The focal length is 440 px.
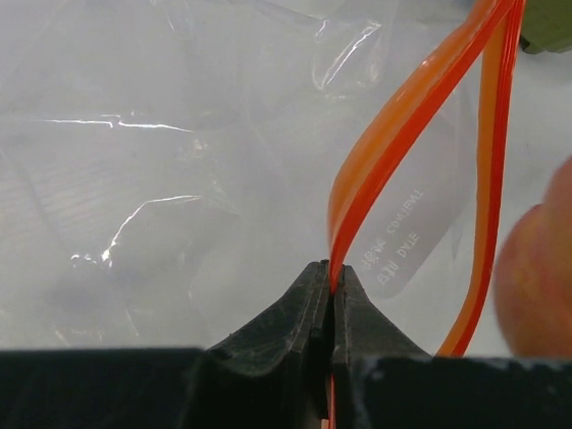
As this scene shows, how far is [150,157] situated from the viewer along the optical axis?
295mm

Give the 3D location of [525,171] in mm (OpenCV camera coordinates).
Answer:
(255, -46, 442)

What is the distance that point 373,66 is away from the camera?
1.214ft

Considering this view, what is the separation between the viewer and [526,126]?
1.470 feet

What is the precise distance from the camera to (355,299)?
0.353 ft

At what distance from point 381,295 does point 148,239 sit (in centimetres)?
18.5

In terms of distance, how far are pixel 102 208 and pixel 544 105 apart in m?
0.454

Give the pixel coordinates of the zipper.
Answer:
(400, 125)

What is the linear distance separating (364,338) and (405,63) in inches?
13.89

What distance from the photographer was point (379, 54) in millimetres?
374

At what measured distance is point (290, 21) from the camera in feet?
1.120

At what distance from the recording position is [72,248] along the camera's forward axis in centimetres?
27.6

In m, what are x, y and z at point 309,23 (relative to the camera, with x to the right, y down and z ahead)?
(0.019, -0.149, 0.349)

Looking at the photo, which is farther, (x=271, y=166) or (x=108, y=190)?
(x=271, y=166)

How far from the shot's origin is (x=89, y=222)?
0.280 meters

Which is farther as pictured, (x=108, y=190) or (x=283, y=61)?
(x=283, y=61)

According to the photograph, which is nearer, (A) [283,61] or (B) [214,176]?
(B) [214,176]

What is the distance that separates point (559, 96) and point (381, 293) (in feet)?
1.095
